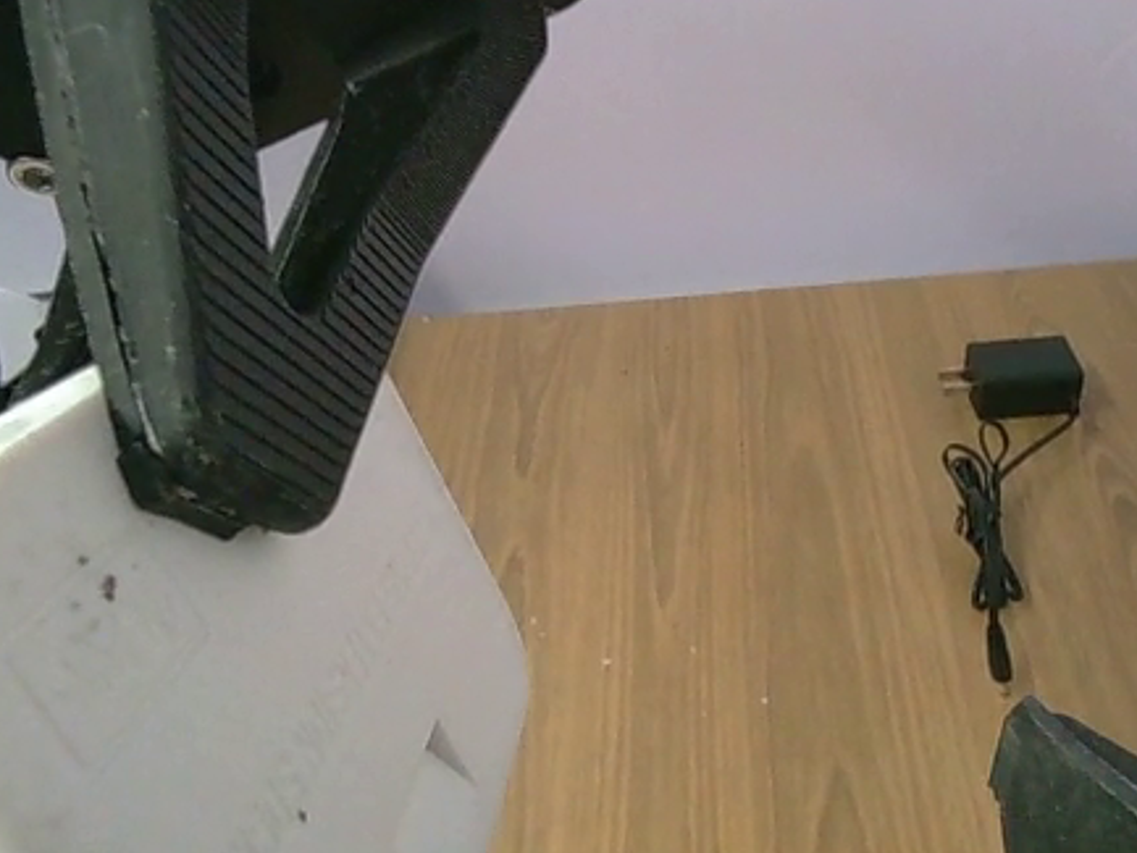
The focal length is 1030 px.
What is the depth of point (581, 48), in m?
0.600
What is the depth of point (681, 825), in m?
0.369
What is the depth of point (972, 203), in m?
0.649
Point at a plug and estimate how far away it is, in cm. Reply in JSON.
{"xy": [1030, 376], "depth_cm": 49.6}
